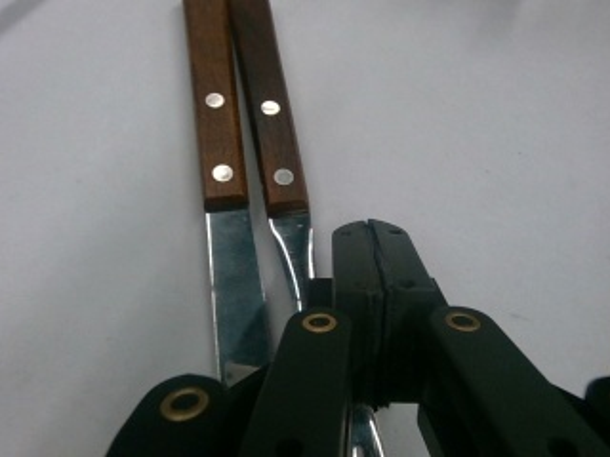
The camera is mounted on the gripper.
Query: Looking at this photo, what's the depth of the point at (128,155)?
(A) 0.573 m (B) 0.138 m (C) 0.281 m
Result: B
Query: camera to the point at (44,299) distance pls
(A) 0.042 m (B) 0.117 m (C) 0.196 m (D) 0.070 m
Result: B
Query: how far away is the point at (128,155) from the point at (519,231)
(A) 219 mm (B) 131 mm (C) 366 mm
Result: B
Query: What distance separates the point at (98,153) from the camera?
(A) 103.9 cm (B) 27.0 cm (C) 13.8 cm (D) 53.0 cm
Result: C
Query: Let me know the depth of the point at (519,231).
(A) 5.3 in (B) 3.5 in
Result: A
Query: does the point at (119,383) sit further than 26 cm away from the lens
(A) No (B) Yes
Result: A
